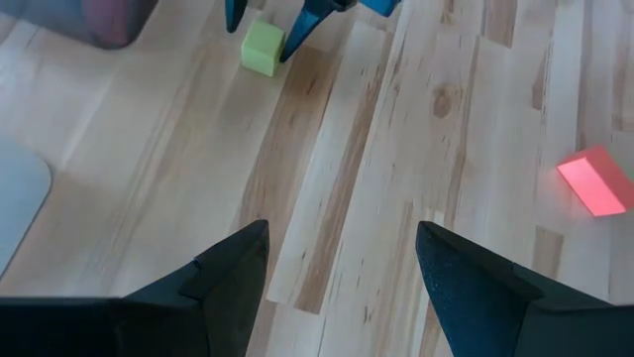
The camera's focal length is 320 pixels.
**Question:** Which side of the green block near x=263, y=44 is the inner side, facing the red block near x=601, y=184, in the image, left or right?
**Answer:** right

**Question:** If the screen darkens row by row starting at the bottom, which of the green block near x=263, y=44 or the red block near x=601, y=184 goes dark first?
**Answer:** the red block

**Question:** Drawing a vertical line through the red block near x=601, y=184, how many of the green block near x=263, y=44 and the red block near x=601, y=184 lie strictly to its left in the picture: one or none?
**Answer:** one

